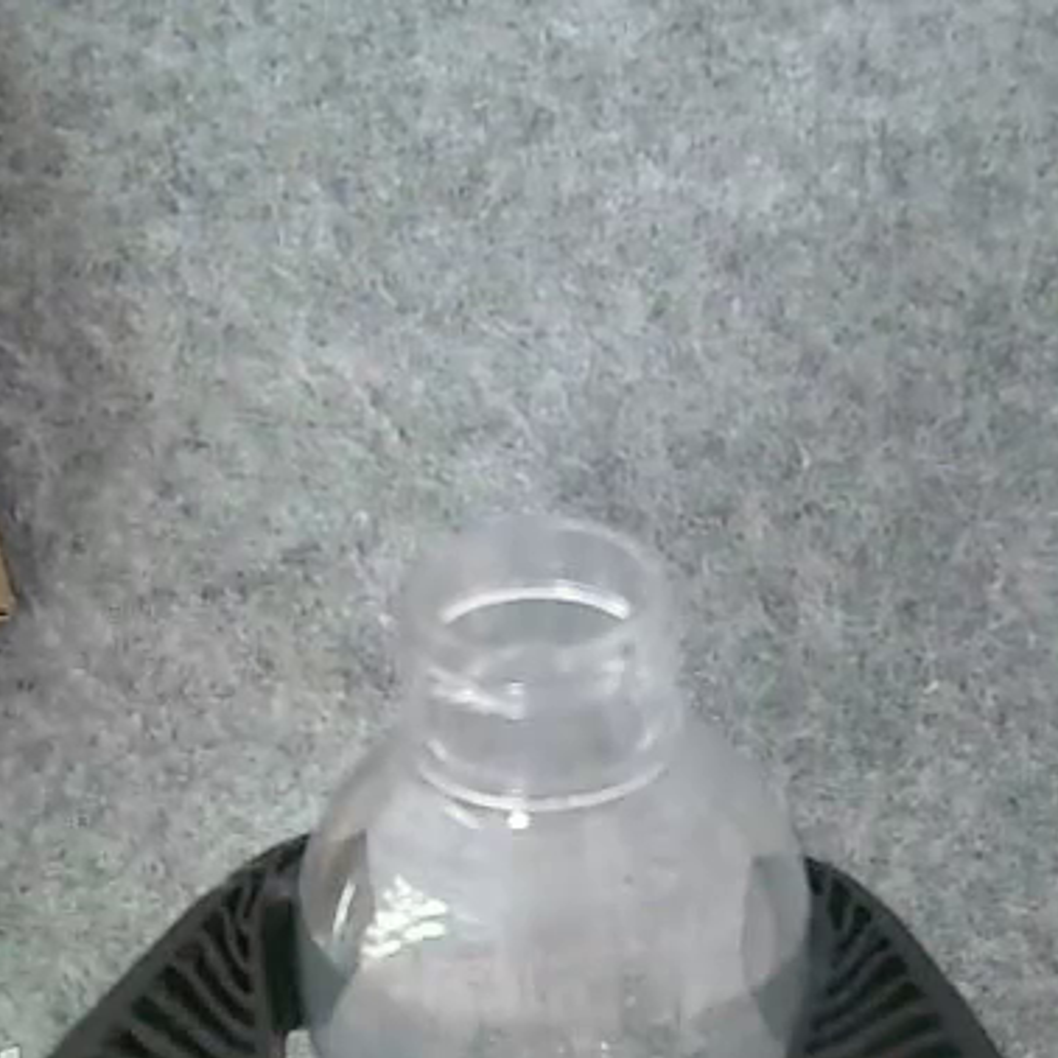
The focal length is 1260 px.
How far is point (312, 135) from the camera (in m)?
0.220
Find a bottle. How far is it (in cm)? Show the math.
Position in the image: (552, 883)
Edges: (303, 930), (804, 930)
Size in the image = 804 - 303 = 501 px
True size: about 4.7 cm
Depth = focal length * true size / size in the image = 1260 * 4.7 / 501 = 11.8 cm
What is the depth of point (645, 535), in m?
0.218
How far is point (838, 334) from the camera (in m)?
0.219
